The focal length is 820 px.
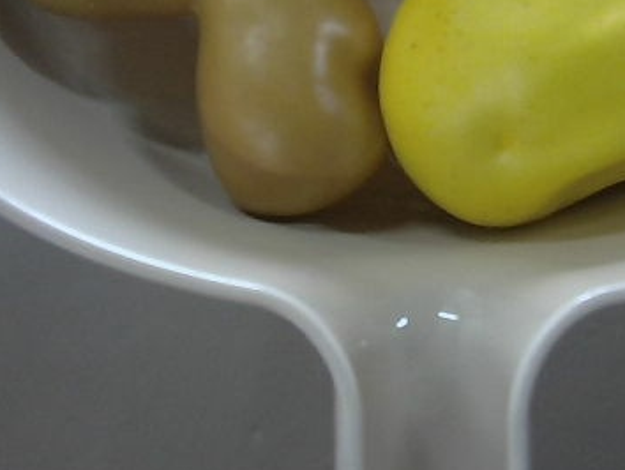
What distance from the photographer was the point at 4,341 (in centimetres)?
34.4

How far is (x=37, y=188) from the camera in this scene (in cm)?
14.3

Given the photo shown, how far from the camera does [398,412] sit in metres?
0.132

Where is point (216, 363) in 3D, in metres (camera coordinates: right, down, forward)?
(-0.040, 0.053, 0.345)

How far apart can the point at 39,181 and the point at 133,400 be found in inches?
8.34

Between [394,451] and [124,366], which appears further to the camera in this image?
[124,366]

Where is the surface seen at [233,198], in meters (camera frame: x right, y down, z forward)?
(-0.016, -0.007, 0.164)

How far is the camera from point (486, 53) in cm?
13.4

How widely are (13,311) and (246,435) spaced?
108mm

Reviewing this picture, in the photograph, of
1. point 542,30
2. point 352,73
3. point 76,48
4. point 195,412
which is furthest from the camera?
point 195,412

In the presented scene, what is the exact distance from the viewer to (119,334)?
346 mm

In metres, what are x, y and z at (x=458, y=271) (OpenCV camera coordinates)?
(0.027, 0.007, 0.150)

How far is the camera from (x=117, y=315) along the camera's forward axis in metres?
0.348

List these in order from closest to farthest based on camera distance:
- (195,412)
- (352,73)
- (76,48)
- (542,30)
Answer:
1. (542,30)
2. (352,73)
3. (76,48)
4. (195,412)

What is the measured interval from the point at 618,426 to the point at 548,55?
26.0cm

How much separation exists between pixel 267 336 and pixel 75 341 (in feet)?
0.257

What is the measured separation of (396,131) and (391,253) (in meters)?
0.024

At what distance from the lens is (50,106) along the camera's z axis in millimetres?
171

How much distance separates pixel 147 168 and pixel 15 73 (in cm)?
3.3

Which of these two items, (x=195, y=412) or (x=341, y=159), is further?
(x=195, y=412)

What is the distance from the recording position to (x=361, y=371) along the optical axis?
131 millimetres

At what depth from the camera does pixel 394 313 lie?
141 millimetres
